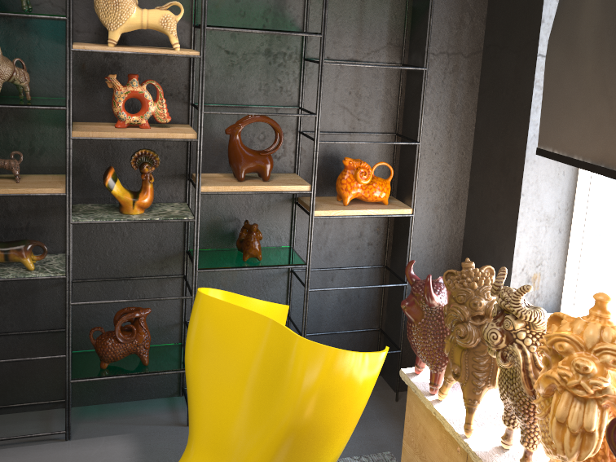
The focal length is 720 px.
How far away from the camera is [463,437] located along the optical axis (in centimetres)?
230

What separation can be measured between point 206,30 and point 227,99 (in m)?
0.43

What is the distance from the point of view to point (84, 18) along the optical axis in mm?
2921

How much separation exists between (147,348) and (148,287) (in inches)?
11.3

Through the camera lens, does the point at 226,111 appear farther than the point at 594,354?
Yes

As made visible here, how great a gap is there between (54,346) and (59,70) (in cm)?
121

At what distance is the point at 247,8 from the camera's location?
3.09m

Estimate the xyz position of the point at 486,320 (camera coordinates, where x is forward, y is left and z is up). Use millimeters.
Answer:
(2245, -551, -276)

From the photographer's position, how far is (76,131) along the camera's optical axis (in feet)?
9.16

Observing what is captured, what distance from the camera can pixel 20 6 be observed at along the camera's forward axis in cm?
284

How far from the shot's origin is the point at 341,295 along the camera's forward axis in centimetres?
363

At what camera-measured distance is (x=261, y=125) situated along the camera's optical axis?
3.26 meters

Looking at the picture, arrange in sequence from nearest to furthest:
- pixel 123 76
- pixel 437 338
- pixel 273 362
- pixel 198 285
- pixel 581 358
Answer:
pixel 581 358
pixel 273 362
pixel 437 338
pixel 123 76
pixel 198 285

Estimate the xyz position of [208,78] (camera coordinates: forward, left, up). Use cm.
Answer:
(313, 44, 67)

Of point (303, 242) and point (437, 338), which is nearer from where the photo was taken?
point (437, 338)

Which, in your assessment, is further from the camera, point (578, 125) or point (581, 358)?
point (578, 125)

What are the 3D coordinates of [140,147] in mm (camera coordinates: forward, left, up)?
(3137, 725, 361)

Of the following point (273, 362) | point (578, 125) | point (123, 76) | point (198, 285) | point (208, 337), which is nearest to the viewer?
point (273, 362)

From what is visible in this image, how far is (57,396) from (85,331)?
322 millimetres

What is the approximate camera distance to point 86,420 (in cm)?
329

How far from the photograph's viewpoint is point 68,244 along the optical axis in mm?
2900

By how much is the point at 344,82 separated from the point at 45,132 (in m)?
1.32

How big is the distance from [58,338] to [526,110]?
2258mm
